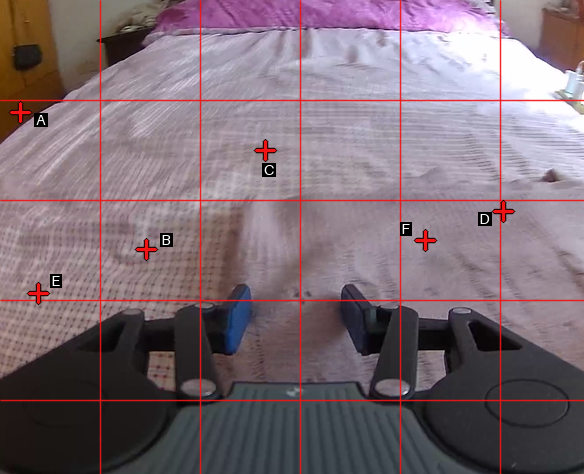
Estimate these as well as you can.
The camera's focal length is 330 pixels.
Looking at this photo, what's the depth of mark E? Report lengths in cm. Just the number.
19.0
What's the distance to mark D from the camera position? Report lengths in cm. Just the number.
24.5
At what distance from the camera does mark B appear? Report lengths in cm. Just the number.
22.6
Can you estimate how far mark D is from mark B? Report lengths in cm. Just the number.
29.2
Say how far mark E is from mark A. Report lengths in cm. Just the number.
219.6
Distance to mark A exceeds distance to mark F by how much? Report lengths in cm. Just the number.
126.6
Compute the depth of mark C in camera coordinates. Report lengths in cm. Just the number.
32.6
